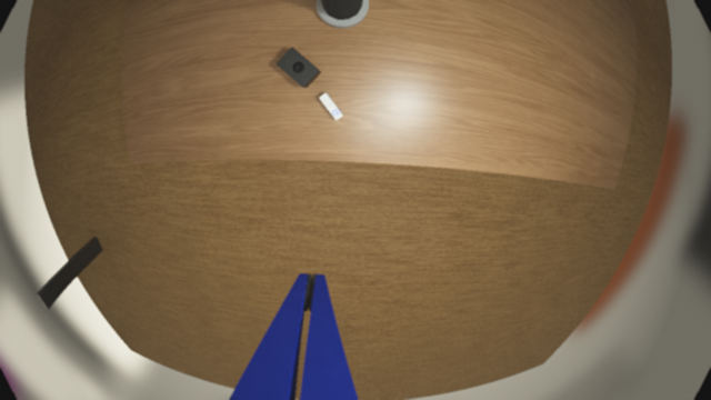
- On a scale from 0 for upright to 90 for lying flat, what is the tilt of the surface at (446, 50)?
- 90°
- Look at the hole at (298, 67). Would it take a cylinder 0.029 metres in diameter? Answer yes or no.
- no
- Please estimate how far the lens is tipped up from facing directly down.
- 25°
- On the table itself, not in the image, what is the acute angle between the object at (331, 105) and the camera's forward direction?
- 32°
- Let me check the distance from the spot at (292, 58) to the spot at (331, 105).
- 0.105 metres
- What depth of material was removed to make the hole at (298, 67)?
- 0.023 metres
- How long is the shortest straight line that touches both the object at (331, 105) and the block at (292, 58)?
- 0.030 metres
